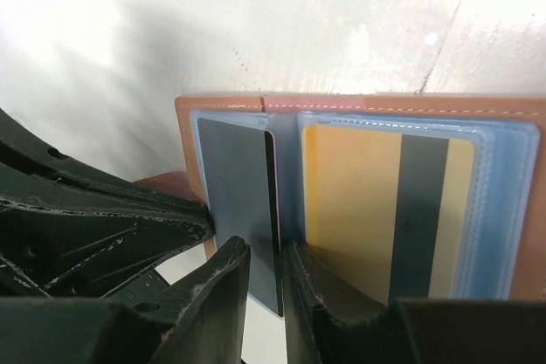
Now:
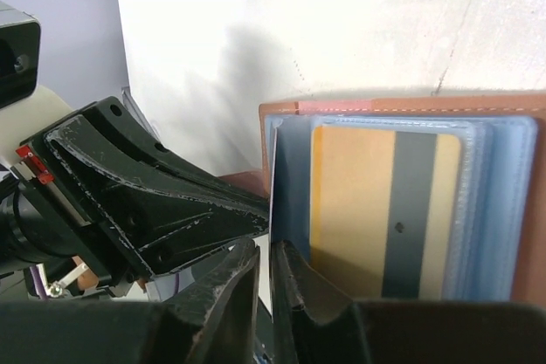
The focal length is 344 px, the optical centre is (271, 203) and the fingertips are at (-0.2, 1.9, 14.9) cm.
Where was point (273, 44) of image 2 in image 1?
[200, 27]
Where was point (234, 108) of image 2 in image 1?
[141, 100]
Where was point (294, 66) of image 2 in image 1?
[233, 55]
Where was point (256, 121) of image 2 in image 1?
[172, 116]
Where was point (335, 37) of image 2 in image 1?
[289, 25]
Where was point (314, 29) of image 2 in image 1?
[259, 13]
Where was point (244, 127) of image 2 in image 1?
[157, 123]
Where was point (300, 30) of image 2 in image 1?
[238, 12]
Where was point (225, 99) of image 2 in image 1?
[127, 90]
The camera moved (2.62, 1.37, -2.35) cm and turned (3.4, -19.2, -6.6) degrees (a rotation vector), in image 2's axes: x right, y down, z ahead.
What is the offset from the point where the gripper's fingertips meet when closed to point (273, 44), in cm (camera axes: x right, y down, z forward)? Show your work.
Same point in image 1: (200, 27)
Lens distortion: small
Corrected for the turn = (200, 27) rotated by (-3.4, 19.2, 6.6) degrees = (336, 52)
Parallax in x = 336 - 273 = 63 px
Pixels from centre = 336 - 271 = 65 px
Depth = (focal length * move right - pixels from centre * move ahead) / parallax = (344 * 2.62 - 65 * (-2.35)) / 63 = (901.28 - (-152.75)) / 63 = 1054.03 / 63 = 16.7 cm
Right of the camera = (x - centre x) * depth / focal length = (273 - 271) * 16.7 / 344 = 0.1 cm
Down from the camera = (y - centre y) * depth / focal length = (44 - 203) * 16.7 / 344 = -7.7 cm
Offset = (right, down, depth) - fingertips = (0.1, -7.7, 16.7) - (-0.2, 1.9, 14.9) = (0.3, -9.6, 1.8) cm
Between the fingers? no
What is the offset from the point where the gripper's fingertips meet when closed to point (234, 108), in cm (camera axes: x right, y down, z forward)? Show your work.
Same point in image 1: (141, 100)
Lens distortion: small
Corrected for the turn = (141, 100) rotated by (-3.4, 19.2, 6.6) degrees = (273, 121)
Parallax in x = 273 - 234 = 39 px
Pixels from centre = 273 - 271 = 2 px
Depth = (focal length * move right - pixels from centre * move ahead) / parallax = (344 * 2.62 - 2 * (-2.35)) / 39 = (901.28 - (-4.7)) / 39 = 905.98 / 39 = 23.2 cm
Right of the camera = (x - centre x) * depth / focal length = (234 - 271) * 23.2 / 344 = -2.5 cm
Down from the camera = (y - centre y) * depth / focal length = (108 - 203) * 23.2 / 344 = -6.4 cm
Offset = (right, down, depth) - fingertips = (-2.5, -6.4, 23.2) - (-0.2, 1.9, 14.9) = (-2.3, -8.3, 8.3) cm
Between the fingers? no
